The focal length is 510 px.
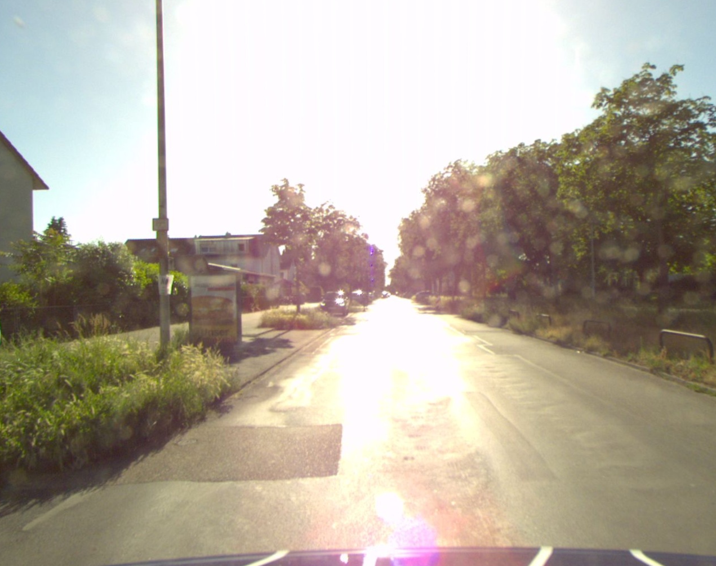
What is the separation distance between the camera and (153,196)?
7.83 meters

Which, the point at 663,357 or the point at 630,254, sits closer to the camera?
the point at 663,357

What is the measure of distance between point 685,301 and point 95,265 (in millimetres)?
28833

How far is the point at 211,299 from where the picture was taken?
1314 centimetres

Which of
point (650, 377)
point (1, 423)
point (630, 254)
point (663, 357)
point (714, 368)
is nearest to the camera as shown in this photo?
point (1, 423)

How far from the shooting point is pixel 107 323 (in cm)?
1767

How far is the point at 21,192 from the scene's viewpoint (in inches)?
801

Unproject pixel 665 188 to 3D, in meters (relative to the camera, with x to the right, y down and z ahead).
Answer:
(8.57, -2.61, 13.99)

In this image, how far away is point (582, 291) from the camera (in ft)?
143

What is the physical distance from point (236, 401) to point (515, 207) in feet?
55.3

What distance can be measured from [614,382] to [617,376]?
77 cm

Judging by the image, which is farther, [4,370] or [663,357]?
[663,357]

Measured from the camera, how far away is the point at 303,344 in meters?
16.5

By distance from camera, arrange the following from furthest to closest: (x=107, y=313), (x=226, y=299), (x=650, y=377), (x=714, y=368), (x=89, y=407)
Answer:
(x=107, y=313) → (x=226, y=299) → (x=650, y=377) → (x=714, y=368) → (x=89, y=407)

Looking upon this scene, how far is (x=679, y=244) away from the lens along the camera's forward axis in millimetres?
33338

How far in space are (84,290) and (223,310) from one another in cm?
693

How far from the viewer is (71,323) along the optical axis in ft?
51.5

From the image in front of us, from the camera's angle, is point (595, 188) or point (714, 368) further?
point (595, 188)

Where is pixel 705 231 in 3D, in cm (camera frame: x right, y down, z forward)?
(2311, -334, 3331)

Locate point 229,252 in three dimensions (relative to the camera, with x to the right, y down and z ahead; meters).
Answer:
(-17.55, -4.19, 71.57)

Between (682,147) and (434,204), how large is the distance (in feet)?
141

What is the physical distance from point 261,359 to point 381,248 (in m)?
67.6

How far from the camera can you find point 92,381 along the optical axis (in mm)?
6512
